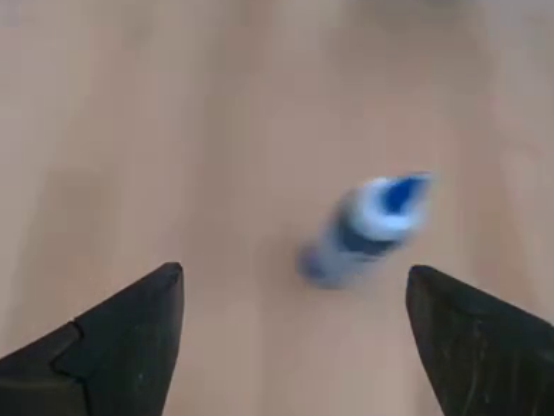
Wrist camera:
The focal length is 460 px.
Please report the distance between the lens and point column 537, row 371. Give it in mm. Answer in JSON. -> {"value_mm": 65}
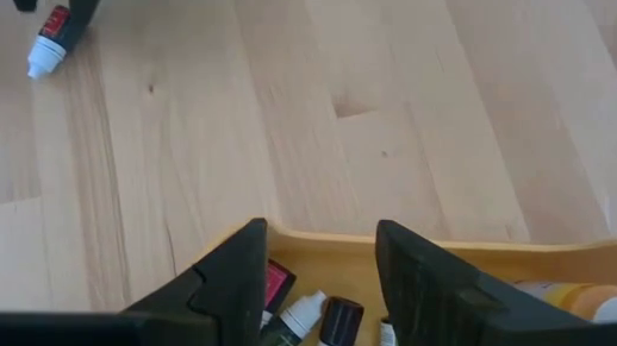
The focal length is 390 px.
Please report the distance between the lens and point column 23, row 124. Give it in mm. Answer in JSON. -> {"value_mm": 224}
